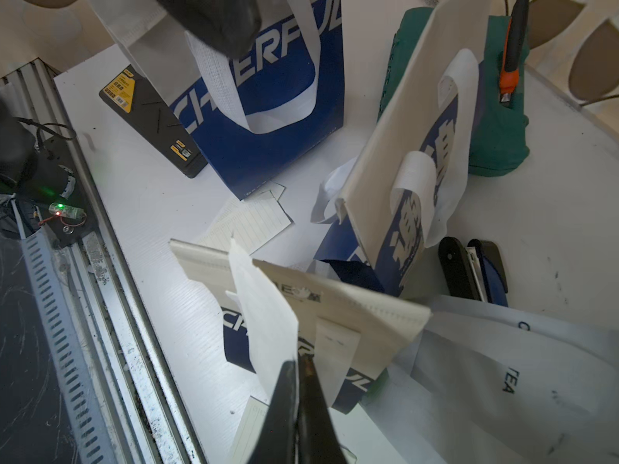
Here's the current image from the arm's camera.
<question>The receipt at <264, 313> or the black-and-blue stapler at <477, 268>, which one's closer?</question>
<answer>receipt</answer>
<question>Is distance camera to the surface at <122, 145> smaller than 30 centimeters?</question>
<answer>no</answer>
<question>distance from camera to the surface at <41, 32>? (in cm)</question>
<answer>46.9</answer>
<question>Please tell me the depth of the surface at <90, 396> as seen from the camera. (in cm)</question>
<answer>32.4</answer>
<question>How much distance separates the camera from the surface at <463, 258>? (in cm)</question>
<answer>33.9</answer>
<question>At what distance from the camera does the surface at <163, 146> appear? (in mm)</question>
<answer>411</answer>
